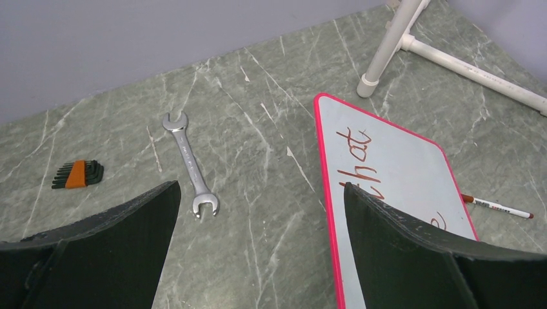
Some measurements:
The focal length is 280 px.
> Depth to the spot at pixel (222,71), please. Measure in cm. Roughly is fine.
Looks like 60 cm.
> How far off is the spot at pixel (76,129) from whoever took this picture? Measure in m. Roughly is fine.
It's 0.52 m away.
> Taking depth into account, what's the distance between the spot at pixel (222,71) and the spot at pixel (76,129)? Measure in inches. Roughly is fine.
approx 12 in
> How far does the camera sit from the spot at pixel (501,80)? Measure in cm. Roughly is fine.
That's 58 cm.
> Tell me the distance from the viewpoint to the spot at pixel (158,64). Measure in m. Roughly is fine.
Roughly 0.57 m from the viewpoint.
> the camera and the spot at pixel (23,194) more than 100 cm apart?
no
